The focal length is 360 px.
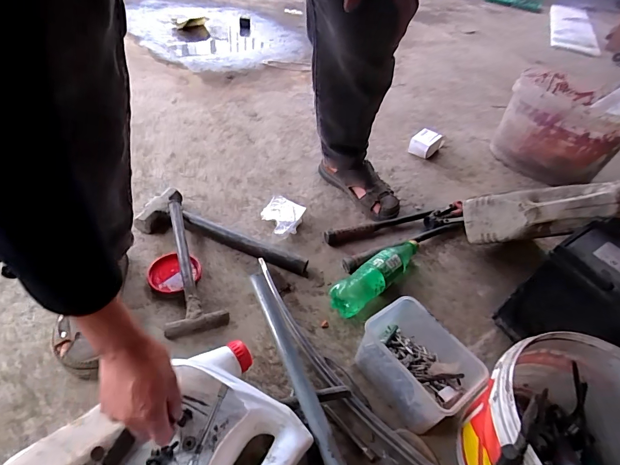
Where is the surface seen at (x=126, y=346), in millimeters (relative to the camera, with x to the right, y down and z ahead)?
(-196, 121, 385)

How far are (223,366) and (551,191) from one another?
689 mm

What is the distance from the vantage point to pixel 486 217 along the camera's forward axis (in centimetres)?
75.4

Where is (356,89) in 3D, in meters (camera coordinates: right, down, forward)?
(0.076, -0.233, 0.590)

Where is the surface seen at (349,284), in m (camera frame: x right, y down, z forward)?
(0.072, 0.093, 0.651)

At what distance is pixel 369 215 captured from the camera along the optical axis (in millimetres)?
849

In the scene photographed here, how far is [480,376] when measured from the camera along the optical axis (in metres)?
0.50

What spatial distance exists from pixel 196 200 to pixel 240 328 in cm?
34.5

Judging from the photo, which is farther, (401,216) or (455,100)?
(455,100)

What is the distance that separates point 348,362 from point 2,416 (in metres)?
0.49

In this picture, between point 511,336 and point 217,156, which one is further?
point 217,156

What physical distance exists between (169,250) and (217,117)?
1.770 feet

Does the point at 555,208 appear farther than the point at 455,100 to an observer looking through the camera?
No

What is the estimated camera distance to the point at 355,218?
860 millimetres

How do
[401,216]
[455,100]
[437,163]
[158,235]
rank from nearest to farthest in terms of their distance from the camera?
[158,235], [401,216], [437,163], [455,100]

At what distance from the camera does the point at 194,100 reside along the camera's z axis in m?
1.18

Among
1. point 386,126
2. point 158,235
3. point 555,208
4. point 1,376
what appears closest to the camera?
point 1,376

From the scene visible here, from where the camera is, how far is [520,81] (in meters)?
1.03

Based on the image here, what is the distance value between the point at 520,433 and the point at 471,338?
0.30 meters

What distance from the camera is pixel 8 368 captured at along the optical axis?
20.84 inches

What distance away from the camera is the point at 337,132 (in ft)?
2.35

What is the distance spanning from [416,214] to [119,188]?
65.7 centimetres

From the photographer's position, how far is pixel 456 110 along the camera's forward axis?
1.39 metres
